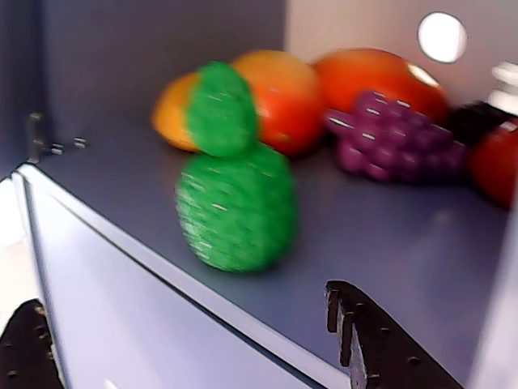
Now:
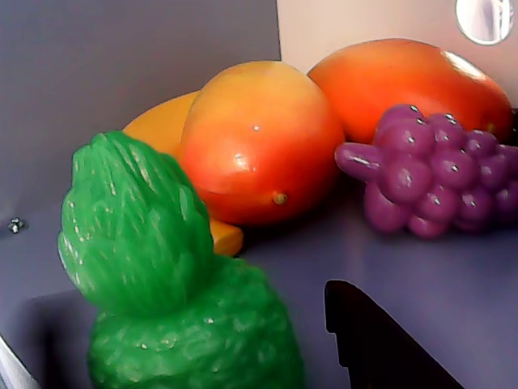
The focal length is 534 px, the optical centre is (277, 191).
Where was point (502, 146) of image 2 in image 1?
[435, 125]
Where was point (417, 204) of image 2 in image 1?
[373, 154]
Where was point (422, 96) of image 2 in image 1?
[386, 87]
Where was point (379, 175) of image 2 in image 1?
[349, 132]
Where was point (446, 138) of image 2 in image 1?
[397, 114]
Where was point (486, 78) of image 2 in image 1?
[436, 84]
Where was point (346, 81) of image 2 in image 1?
[335, 72]
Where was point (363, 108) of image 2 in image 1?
[345, 91]
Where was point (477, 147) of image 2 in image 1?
[417, 122]
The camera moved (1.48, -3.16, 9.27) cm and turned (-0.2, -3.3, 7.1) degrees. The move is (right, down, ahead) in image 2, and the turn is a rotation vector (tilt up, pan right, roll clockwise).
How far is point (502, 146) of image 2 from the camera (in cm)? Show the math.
Same point in image 1: (435, 125)
Lens distortion: too large to triangulate
Depth by eye ≈ 19.2 cm
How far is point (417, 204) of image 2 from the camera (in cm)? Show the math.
Same point in image 1: (373, 154)
Lens distortion: small
Without the rotation = (373, 154) rotated by (0.2, 3.3, -7.1) degrees = (400, 138)
Disparity in y = 138 - 204 = -66 px
Pixels from centre = 138 - 191 = -53 px
Depth = (focal length * move down - pixels from centre * move ahead) / disparity = (534 * (-3.16) - (-53) * 9.27) / (-66) = (-1687.44 - (-491.31)) / (-66) = -1196.13 / (-66) = 18.1 cm
